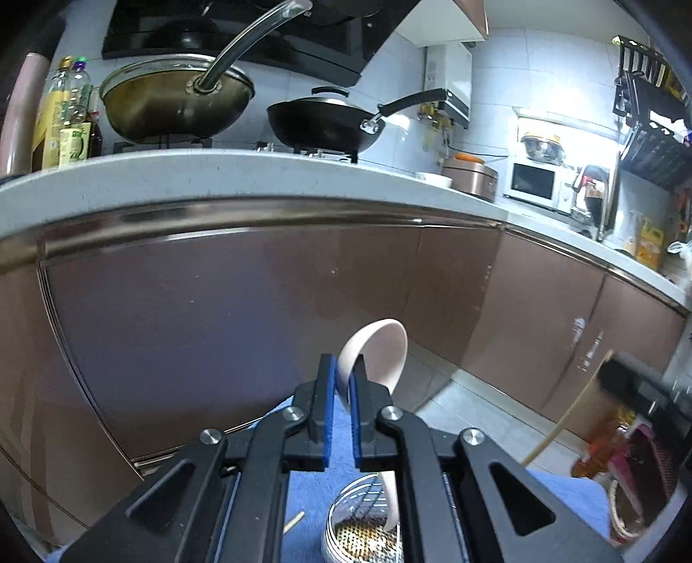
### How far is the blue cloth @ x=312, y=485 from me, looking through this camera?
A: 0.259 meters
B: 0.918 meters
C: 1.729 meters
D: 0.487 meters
A

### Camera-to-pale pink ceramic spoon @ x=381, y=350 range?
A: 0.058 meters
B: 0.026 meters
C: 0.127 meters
C

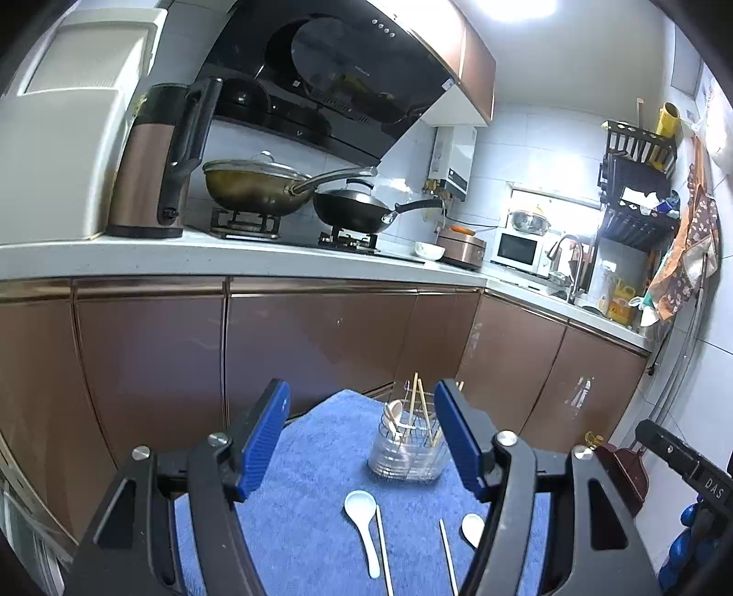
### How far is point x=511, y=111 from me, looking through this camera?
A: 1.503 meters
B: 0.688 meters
A

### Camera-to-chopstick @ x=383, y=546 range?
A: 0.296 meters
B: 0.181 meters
A

